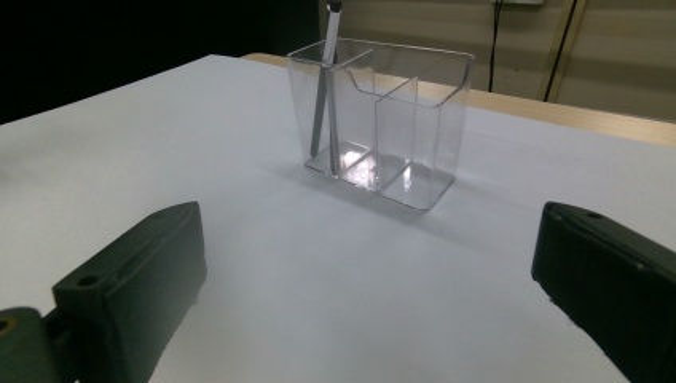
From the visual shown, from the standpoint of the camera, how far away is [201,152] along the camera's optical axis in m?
0.359

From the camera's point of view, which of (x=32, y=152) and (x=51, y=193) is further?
(x=32, y=152)

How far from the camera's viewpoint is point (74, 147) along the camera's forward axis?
39.1 centimetres

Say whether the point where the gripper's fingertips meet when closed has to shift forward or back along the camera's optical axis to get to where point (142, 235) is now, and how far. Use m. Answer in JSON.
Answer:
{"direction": "back", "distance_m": 0.041}

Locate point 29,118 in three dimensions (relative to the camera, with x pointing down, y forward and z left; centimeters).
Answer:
(-9.8, 47.1, 42.2)

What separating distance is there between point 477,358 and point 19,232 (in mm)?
346

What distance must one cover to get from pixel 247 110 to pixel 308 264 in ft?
0.884

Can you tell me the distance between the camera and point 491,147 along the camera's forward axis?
12.65 inches

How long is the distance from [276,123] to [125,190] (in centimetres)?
16.9

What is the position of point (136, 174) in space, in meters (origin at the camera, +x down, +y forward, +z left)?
(-0.015, 0.335, 0.195)

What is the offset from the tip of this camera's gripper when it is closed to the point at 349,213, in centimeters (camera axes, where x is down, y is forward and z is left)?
(1.1, 15.3, -0.1)

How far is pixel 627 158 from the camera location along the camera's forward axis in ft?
0.955

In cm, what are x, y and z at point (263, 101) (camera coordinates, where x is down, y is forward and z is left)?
(-11.7, 45.4, 9.6)

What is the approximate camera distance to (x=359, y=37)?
63.27 inches

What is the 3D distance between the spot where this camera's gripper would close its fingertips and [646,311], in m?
0.071

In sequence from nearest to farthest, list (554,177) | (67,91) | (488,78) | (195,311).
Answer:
(195,311) < (554,177) < (67,91) < (488,78)

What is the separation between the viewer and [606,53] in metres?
1.114

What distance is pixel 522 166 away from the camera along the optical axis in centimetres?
29.3

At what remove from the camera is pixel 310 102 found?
0.891 feet

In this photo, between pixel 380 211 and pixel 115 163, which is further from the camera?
pixel 115 163

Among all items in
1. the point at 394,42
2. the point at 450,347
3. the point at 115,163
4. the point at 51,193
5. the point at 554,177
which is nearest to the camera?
the point at 450,347

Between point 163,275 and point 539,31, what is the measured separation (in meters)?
1.460

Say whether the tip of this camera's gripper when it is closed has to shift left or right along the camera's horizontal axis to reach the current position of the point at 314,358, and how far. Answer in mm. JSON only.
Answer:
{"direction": "left", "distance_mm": 20}

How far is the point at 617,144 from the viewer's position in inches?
12.18

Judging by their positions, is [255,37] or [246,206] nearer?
[246,206]

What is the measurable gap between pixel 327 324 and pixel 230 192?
15.6 cm

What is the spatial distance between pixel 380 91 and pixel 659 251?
251mm
